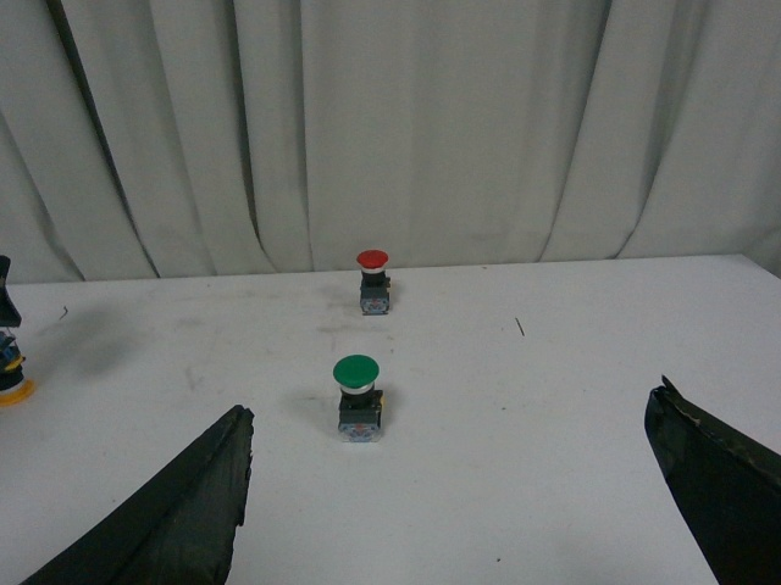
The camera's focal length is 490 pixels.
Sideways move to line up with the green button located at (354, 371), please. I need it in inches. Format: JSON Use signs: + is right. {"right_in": -1.5}
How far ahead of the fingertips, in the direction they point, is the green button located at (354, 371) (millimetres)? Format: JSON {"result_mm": 242}
